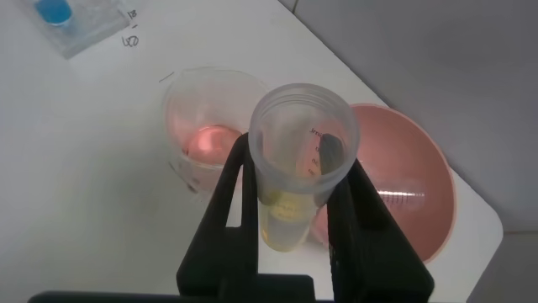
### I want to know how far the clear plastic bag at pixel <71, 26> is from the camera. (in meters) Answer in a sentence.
It's roughly 0.287 metres from the lens.

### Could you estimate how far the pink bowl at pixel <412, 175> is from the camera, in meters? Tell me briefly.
Looks like 0.280 metres.

